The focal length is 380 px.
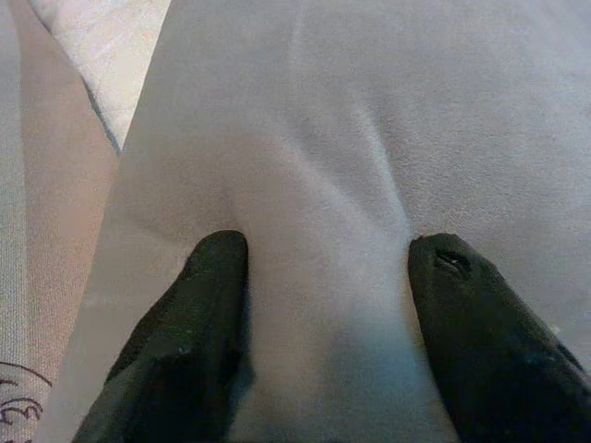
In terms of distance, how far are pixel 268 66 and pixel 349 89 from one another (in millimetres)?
26

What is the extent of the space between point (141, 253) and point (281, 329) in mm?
50

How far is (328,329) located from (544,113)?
0.082 metres

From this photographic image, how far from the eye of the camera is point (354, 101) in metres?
0.119

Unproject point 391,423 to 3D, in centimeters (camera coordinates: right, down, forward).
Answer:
(2.0, 4.1, 7.9)

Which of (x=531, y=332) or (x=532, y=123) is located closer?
(x=531, y=332)

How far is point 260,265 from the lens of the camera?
0.096m

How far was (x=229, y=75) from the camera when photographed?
11.6 cm

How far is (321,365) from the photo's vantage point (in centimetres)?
8.3

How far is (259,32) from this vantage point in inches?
4.84

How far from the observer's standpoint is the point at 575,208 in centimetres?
9.7

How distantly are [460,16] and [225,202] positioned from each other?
9.2 centimetres

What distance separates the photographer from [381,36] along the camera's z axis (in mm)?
115

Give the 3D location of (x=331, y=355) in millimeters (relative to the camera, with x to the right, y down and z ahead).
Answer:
(7, 29, 84)

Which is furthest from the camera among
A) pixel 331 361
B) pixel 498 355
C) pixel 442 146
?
pixel 442 146

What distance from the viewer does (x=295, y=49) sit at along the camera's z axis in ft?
0.417

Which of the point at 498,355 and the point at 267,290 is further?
the point at 267,290

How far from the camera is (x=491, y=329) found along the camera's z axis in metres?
0.064

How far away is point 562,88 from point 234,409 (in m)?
0.124

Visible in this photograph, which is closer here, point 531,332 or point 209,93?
point 531,332

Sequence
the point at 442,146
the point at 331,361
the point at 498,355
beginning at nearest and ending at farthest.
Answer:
the point at 498,355, the point at 331,361, the point at 442,146

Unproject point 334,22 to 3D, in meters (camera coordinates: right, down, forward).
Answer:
(0.012, -0.065, 0.120)

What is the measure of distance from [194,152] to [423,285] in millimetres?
73
